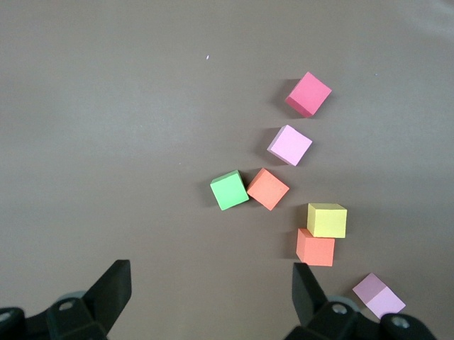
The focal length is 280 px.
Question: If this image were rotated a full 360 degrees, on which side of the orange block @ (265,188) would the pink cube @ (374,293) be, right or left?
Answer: right

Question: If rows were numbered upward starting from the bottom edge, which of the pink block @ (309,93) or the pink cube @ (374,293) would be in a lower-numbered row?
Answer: the pink cube

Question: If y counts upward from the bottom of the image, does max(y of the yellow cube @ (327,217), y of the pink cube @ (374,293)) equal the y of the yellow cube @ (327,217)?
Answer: yes

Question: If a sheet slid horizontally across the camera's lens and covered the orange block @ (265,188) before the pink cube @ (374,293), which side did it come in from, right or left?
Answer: left

